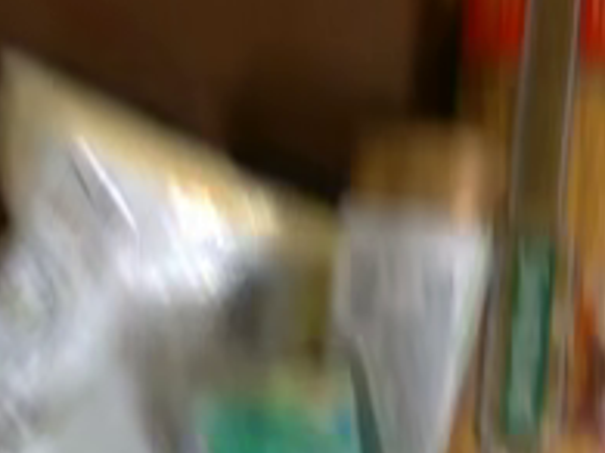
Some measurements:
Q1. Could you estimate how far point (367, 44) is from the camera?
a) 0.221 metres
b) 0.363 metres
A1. b)

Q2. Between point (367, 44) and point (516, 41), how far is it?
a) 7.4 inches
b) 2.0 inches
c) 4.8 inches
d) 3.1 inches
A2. b)

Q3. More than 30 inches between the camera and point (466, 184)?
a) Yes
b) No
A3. b)

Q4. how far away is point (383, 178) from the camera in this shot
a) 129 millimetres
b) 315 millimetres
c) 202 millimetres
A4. b)

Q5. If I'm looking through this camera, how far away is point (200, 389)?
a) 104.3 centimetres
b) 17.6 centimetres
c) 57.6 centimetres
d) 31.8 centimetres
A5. d)

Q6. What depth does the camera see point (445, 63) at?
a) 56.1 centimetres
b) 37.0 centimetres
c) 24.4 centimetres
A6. b)

